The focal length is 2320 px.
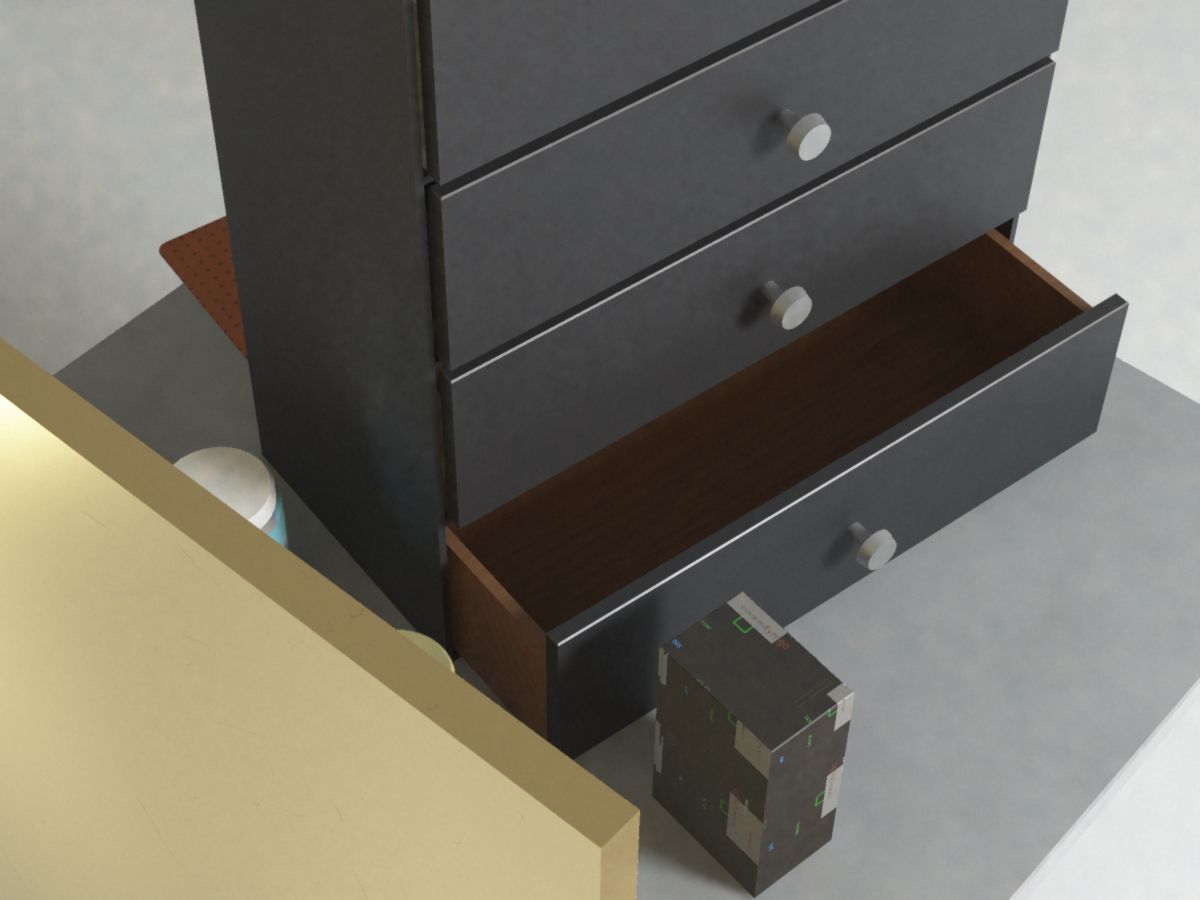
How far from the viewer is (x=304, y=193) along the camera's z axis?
4.329 ft

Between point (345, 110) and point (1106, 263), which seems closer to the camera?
point (345, 110)

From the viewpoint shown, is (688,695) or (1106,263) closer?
(688,695)

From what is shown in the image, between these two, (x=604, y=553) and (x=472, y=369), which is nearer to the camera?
(x=472, y=369)

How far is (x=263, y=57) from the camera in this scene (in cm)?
127.6

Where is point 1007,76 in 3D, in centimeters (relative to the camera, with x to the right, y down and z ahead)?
(25.6, -23.4, 145.6)

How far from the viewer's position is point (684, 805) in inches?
55.16

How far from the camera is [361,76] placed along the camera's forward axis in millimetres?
1179

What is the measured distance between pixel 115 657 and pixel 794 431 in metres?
0.728

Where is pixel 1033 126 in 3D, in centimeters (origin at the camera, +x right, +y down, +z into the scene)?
(28.3, -21.1, 151.5)

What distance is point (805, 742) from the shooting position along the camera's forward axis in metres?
1.295

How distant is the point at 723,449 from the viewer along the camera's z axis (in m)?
1.614

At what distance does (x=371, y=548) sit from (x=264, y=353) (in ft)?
0.475

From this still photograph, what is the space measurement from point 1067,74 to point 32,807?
2.005 meters

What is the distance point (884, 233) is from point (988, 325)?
208 millimetres

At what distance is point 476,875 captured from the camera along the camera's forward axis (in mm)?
858

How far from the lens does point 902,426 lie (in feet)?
4.783
